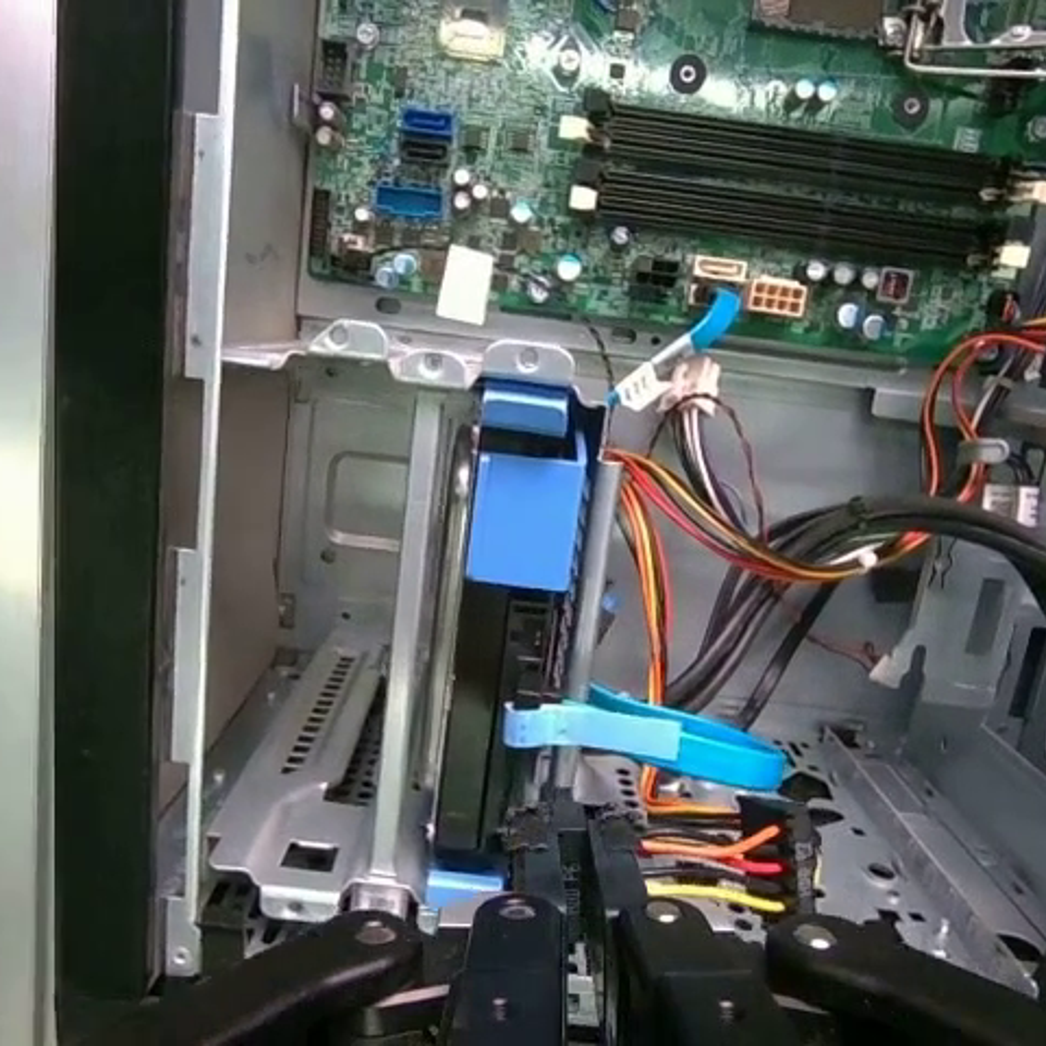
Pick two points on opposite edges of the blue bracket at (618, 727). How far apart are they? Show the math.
Real size ≈ 5.9 cm
Opposite edges: (508, 707), (783, 757)
Apparent size = √((783 − 508)² + (757 − 707)²) = 280 px
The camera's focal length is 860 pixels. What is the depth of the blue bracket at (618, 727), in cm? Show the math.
Depth = focal length × real size ÷ apparent size = 860 × 5.9 ÷ 280 = 18.1 cm
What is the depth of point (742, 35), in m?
0.283
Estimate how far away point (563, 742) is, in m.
0.175
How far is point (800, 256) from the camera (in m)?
0.295
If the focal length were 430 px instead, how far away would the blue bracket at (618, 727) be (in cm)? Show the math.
Depth = focal length × real size ÷ apparent size = 430 × 5.9 ÷ 280 = 9.1 cm
